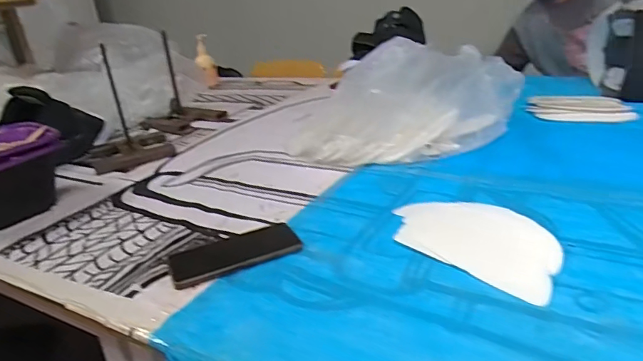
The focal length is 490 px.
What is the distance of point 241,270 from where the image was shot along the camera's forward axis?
23.54 inches

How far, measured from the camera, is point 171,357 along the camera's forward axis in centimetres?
47.8

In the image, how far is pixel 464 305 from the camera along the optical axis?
1.621ft

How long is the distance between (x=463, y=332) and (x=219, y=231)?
1.231ft

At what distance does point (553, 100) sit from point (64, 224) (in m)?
0.984

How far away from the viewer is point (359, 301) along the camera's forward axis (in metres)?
0.519

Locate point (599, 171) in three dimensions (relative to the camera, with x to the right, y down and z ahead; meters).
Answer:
(0.414, -0.013, 0.727)

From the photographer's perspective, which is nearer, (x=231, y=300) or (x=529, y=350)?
(x=529, y=350)

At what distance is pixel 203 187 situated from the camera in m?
0.846

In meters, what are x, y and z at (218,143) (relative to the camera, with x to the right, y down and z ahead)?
(-0.232, -0.083, 1.095)

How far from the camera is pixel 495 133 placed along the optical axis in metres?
0.869

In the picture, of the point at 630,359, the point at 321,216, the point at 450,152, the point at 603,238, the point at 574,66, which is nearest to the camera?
the point at 630,359

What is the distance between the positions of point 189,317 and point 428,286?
26.1 centimetres

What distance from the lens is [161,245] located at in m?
0.681

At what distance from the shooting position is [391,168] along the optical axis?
838 millimetres

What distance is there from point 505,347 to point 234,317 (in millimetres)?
266

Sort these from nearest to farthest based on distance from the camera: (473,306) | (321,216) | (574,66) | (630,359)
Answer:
(630,359), (473,306), (321,216), (574,66)

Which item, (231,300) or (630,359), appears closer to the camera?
(630,359)

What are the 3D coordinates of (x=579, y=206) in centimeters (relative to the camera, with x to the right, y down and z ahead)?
(34.1, 3.4, 64.6)

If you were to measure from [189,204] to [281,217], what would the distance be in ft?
0.545

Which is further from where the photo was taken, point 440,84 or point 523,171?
point 440,84

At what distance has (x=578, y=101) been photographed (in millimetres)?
1021

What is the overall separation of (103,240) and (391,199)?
0.433m
